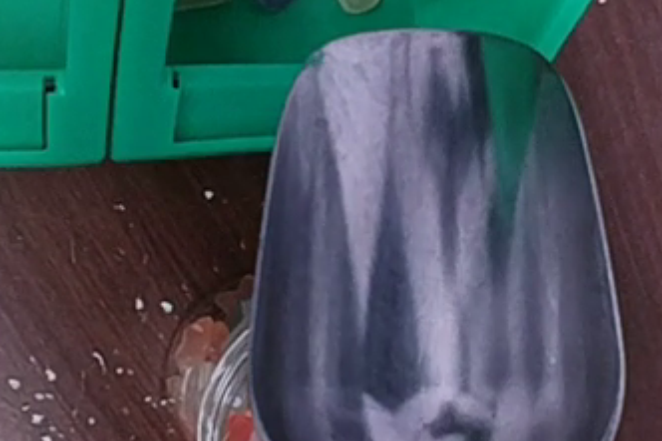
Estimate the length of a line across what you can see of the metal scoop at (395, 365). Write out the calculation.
Real size ≈ 5.7 cm
Endpoints: (252, 365), (623, 365)
Size in pixels = 623 − 252 = 371 px
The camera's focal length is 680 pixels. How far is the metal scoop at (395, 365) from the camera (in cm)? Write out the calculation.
Distance from the camera = focal length × real size / size in pixels = 680 × 5.7 / 371 = 10.4 cm
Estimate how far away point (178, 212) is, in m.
0.222
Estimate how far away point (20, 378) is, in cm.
19.5
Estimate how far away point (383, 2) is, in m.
0.229
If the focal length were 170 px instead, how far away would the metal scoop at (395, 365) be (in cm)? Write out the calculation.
Distance from the camera = focal length × real size / size in pixels = 170 × 5.7 / 371 = 2.6 cm
